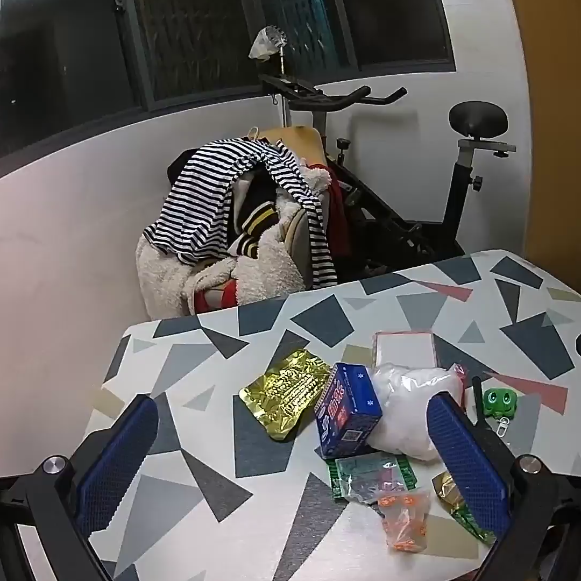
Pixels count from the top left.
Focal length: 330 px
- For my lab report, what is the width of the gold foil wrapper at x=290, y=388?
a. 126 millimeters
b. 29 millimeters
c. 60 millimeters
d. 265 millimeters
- a
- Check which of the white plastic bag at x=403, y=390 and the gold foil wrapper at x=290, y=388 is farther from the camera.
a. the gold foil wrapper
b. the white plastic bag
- a
